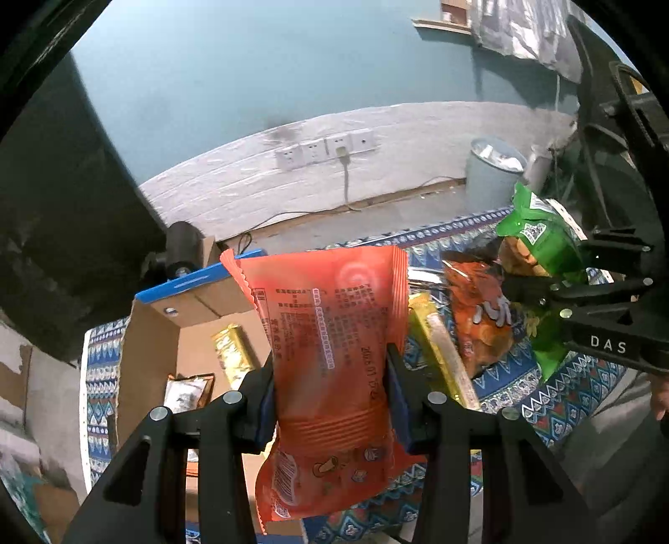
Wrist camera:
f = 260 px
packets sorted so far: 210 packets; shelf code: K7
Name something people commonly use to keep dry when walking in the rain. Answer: An umbrella
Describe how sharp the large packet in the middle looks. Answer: The large packet is fairly sharp, with much of its printing visible.
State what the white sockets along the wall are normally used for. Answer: Powering electrical devices
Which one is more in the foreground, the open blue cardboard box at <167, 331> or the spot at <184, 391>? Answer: The spot at <184, 391>.
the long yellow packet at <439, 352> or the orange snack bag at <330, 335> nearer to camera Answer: It's the orange snack bag.
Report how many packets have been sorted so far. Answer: So far, 210 packets have been sorted.
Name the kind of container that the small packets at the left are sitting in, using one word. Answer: Box
